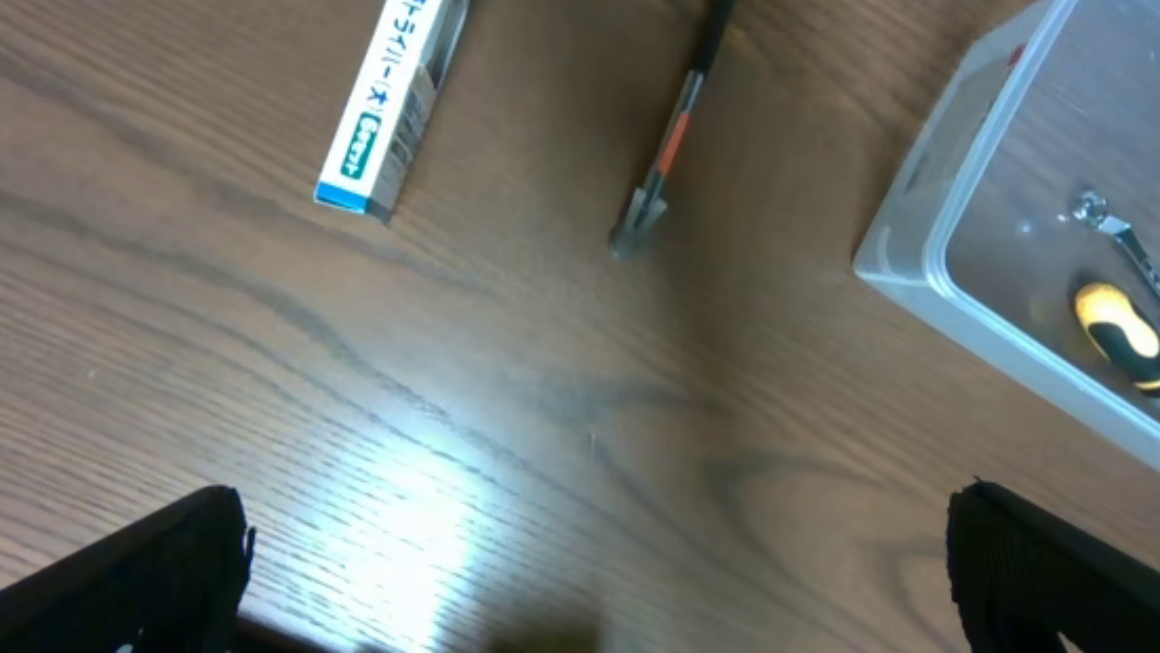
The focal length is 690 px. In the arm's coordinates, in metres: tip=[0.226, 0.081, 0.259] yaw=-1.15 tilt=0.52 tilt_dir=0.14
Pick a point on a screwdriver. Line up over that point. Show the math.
Screwdriver: at (1118, 327)
Going straight down, the gripper lands at: (534, 359)
Error right in the picture: about 0.332 m
Error up in the picture: about 0.018 m
Picture right, in the arm's axes = (cos(yaw), sin(yaw)) = (cos(-1.15), sin(-1.15)) = (0.408, -0.913)
Picture up, in the arm's axes = (-sin(yaw), cos(yaw)) = (0.913, 0.408)
Move = error right * picture right + error up * picture up = 0.332 * (0.408, -0.913) + 0.018 * (0.913, 0.408) = (0.152, -0.296) m
New position = tip + move = (0.226, 0.081) + (0.152, -0.296) = (0.378, -0.215) m
Distance to move = sqrt(0.152^2 + (-0.296)^2) = 0.333 m
Lined up to begin with (within 0.02 m)? 0.333 >= 0.02, so no
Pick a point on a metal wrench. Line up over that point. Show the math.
Metal wrench: at (1089, 211)
Going straight down, the gripper lands at: (534, 359)
Error right in the picture: about 0.332 m
Error up in the picture: about 0.087 m
Picture right, in the arm's axes = (cos(yaw), sin(yaw)) = (cos(-1.15), sin(-1.15)) = (0.408, -0.913)
Picture up, in the arm's axes = (-sin(yaw), cos(yaw)) = (0.913, 0.408)
Move = error right * picture right + error up * picture up = 0.332 * (0.408, -0.913) + 0.087 * (0.913, 0.408) = (0.215, -0.268) m
New position = tip + move = (0.226, 0.081) + (0.215, -0.268) = (0.441, -0.187) m
Distance to move = sqrt(0.215^2 + (-0.268)^2) = 0.344 m
Lined up to begin with (within 0.02 m)? 0.344 >= 0.02, so no
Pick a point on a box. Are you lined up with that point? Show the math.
Box: at (373, 148)
Going straight down, the gripper lands at: (534, 359)
Error right in the picture: about -0.069 m
Error up in the picture: about 0.093 m
Picture right, in the arm's axes = (cos(yaw), sin(yaw)) = (cos(-1.15), sin(-1.15)) = (0.408, -0.913)
Picture up, in the arm's axes = (-sin(yaw), cos(yaw)) = (0.913, 0.408)
Move = error right * picture right + error up * picture up = -0.069 * (0.408, -0.913) + 0.093 * (0.913, 0.408) = (0.057, 0.101) m
New position = tip + move = (0.226, 0.081) + (0.057, 0.101) = (0.283, 0.182) m
Distance to move = sqrt(0.057^2 + 0.101^2) = 0.116 m
Lined up (within 0.02 m)? 0.116 >= 0.02, so no
